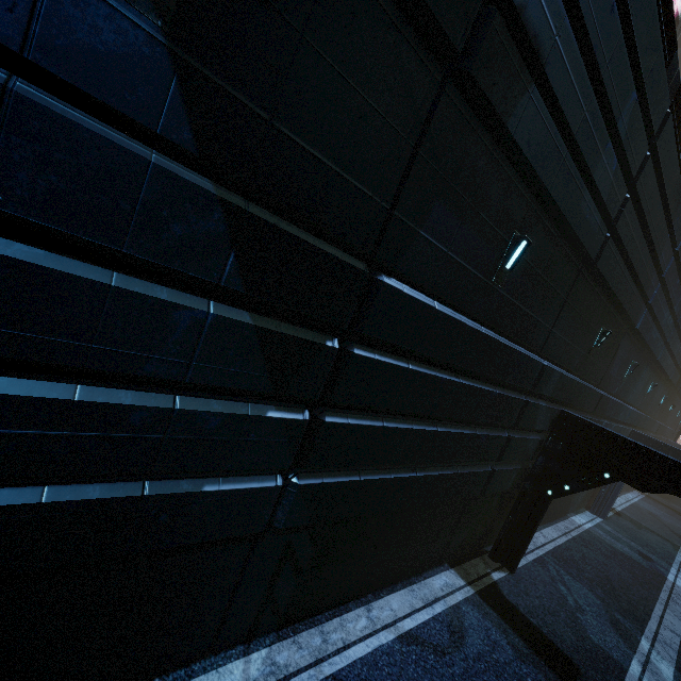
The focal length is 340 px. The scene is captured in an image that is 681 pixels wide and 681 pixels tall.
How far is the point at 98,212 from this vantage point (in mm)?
2355

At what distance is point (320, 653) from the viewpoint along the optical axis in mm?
5562

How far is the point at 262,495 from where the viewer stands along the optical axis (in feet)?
13.5

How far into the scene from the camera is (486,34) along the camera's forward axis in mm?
3791

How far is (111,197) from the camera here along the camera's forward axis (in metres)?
2.37

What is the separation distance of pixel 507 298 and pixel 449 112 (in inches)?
137

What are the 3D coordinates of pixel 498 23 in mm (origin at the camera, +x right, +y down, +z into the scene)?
(1778, -3563, 3832)

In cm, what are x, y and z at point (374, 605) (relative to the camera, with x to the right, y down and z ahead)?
(68, 537, 688)

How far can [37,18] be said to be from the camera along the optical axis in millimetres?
2057

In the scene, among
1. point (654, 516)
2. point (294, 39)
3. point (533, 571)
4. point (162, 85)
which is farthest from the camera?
point (654, 516)

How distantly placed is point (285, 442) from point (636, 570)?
17.4 meters

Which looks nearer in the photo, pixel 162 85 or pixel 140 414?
pixel 162 85

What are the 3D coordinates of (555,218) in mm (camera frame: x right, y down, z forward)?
(3923, -2218, 6199)

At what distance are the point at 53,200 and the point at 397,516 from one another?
22.7 ft

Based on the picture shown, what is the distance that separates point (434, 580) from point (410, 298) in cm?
758

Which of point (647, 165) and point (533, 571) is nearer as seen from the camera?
point (647, 165)

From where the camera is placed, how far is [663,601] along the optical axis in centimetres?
1184

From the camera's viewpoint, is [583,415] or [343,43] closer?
[343,43]

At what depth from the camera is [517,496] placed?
32.9ft

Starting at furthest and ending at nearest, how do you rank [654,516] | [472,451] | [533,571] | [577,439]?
[654,516] → [533,571] → [577,439] → [472,451]

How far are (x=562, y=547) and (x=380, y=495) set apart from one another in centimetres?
1170

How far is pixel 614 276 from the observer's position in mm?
8656

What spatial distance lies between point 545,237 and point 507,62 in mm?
3305
